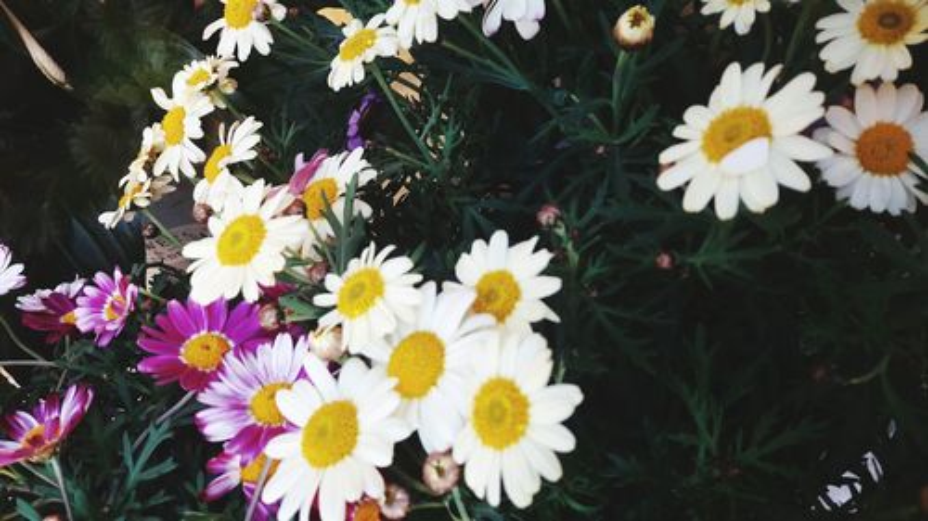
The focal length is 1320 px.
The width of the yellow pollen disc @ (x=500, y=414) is 1.5 centimeters.
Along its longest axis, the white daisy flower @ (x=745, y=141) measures 4.0 centimeters.
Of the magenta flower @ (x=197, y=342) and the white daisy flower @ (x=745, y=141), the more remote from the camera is the magenta flower.
